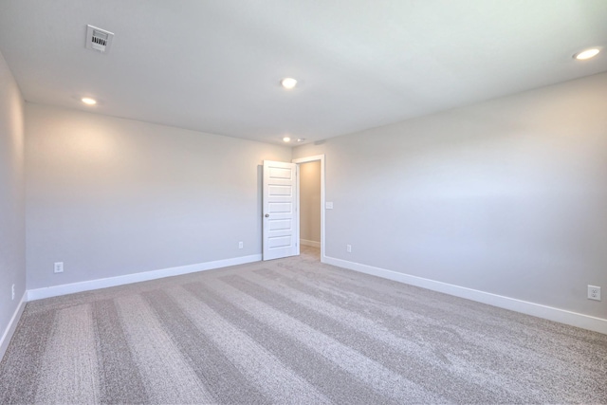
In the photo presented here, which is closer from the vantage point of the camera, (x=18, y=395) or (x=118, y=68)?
(x=18, y=395)

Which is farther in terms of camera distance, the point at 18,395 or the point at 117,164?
the point at 117,164

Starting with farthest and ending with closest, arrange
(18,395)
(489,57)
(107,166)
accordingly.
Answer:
1. (107,166)
2. (489,57)
3. (18,395)

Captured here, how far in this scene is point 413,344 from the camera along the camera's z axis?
226cm

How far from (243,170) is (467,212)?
3.89 m

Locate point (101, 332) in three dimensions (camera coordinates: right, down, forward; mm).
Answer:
(-1910, 1226, 2443)

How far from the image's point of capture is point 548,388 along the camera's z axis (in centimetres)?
174

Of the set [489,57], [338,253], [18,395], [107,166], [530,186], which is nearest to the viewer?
[18,395]

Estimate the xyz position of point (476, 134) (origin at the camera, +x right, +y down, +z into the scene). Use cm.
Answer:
(218, -86, 326)

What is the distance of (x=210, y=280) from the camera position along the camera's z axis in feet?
13.4

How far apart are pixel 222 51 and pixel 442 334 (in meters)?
3.20

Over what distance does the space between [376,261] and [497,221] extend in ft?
6.13

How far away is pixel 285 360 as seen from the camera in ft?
6.63

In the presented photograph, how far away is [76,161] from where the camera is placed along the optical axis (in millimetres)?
3527

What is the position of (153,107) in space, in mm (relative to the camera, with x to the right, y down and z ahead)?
(-1977, -1247, 3406)

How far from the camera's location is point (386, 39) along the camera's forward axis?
197 cm

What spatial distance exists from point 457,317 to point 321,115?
3.01m

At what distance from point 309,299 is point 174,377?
5.81ft

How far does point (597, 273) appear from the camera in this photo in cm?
253

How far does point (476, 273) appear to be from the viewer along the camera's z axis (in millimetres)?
3289

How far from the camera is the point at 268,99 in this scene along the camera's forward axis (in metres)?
3.12

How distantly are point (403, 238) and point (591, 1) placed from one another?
3.05 m
